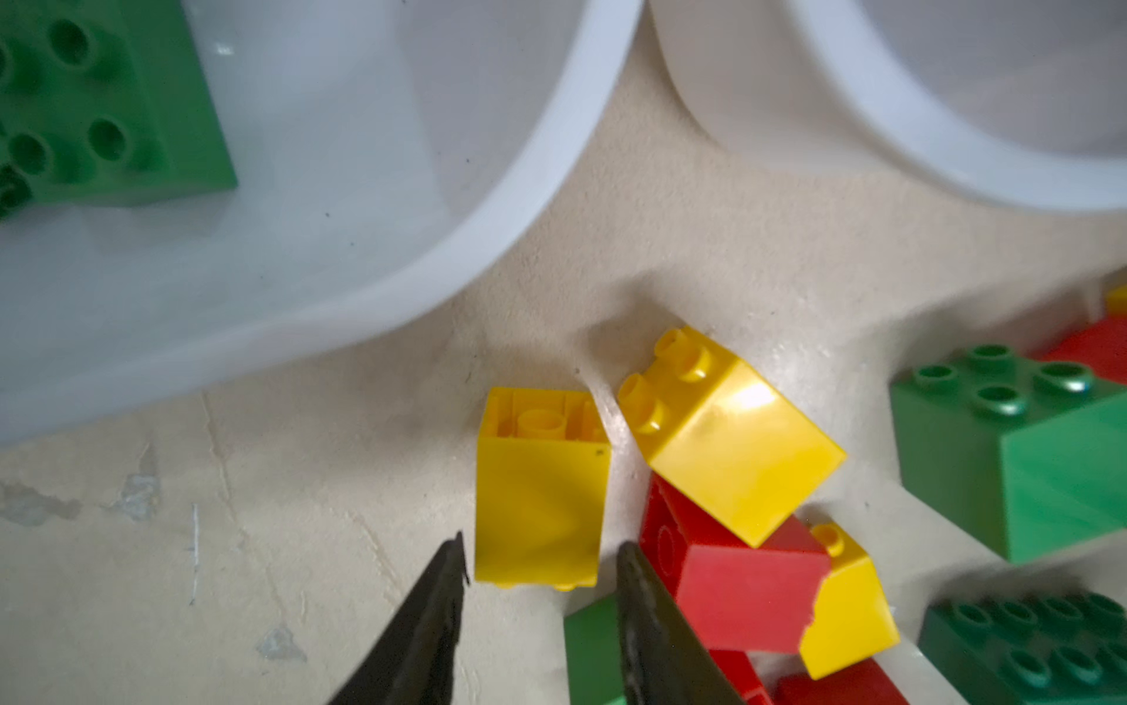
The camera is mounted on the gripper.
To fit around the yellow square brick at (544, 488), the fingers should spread 32 millimetres.
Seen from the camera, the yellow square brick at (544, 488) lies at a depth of 96 millimetres.
